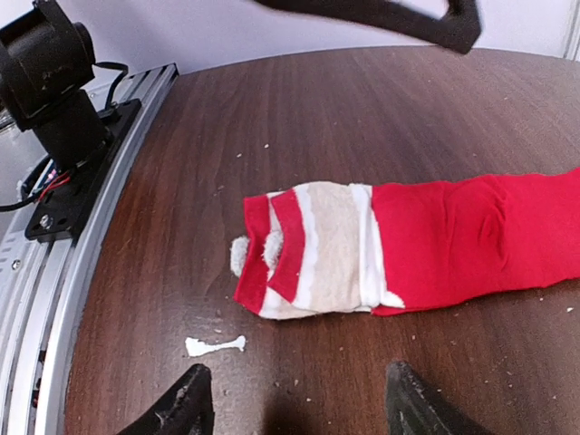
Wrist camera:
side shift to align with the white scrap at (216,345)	Left 4.0 cm
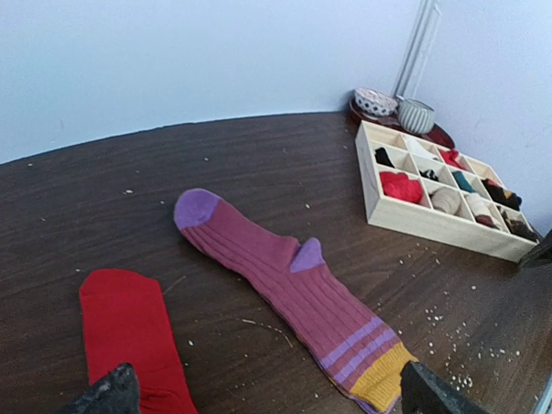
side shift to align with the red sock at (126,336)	Left 12.8 cm
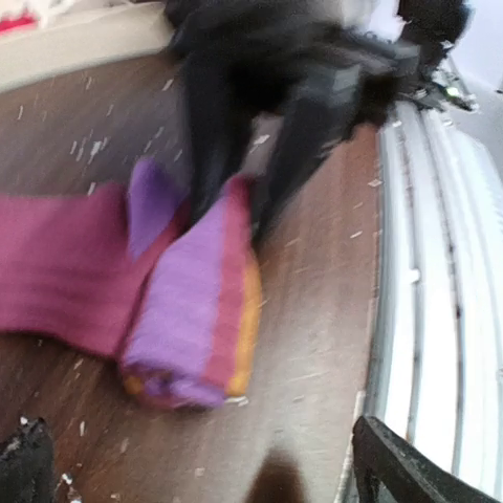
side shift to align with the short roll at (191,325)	Left 0.4 cm
